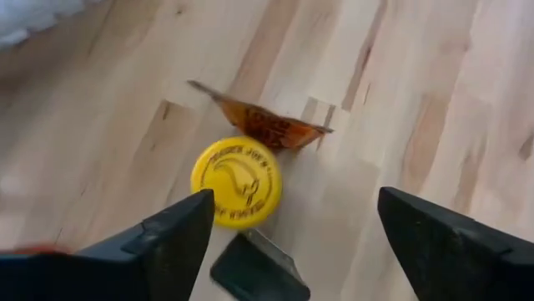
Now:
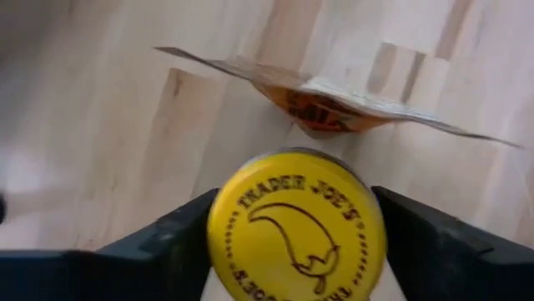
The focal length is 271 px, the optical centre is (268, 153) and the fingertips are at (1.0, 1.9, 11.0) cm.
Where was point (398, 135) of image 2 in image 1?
[318, 157]
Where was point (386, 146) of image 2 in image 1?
[311, 164]
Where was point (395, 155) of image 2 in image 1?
[316, 171]
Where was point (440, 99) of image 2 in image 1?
[344, 136]
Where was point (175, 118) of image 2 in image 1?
[161, 135]
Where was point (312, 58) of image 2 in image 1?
[264, 102]
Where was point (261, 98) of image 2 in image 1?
[227, 125]
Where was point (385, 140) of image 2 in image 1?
[311, 160]
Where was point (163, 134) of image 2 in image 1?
[150, 148]
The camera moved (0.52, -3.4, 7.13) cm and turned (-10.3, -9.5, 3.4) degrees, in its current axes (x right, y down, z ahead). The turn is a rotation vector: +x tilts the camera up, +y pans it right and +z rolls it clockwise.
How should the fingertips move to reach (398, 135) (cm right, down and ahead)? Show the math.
Match in image 1: (318, 157)
Lens distortion: small
With the camera's turn undone = (318, 157) rotated by (10.3, 9.5, -3.4) degrees = (366, 102)
Parallax in y = 102 - 135 = -33 px
Pixels from centre = 102 - 153 = -51 px
Depth = (focal length * move down - pixels from centre * move ahead) / parallax = (271 * (-3.4) - (-51) * 7.13) / (-33) = (-921.4 - (-363.63)) / (-33) = -557.77 / (-33) = 16.9 cm
Right of the camera = (x - centre x) * depth / focal length = (398 - 268) * 16.9 / 271 = 8.1 cm
Down from the camera = (y - centre y) * depth / focal length = (135 - 153) * 16.9 / 271 = -1.1 cm
From the fingertips = (right, down, depth) - fingertips = (8.1, -1.1, 16.9) - (1.0, 1.9, 11.0) = (7.1, -3.0, 5.9) cm
If I closed now, would that point be between the fingertips? no
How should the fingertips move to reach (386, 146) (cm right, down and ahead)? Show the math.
Match in image 1: (311, 164)
Lens distortion: small
With the camera's turn undone = (311, 164) rotated by (10.3, 9.5, -3.4) degrees = (359, 110)
Parallax in y = 110 - 146 = -36 px
Pixels from centre = 110 - 153 = -43 px
Depth = (focal length * move down - pixels from centre * move ahead) / parallax = (271 * (-3.4) - (-43) * 7.13) / (-36) = (-921.4 - (-306.59)) / (-36) = -614.81 / (-36) = 17.1 cm
Right of the camera = (x - centre x) * depth / focal length = (386 - 268) * 17.1 / 271 = 7.4 cm
Down from the camera = (y - centre y) * depth / focal length = (146 - 153) * 17.1 / 271 = -0.4 cm
From the fingertips = (right, down, depth) - fingertips = (7.4, -0.4, 17.1) - (1.0, 1.9, 11.0) = (6.4, -2.3, 6.1) cm
If I closed now, would that point be between the fingertips? no
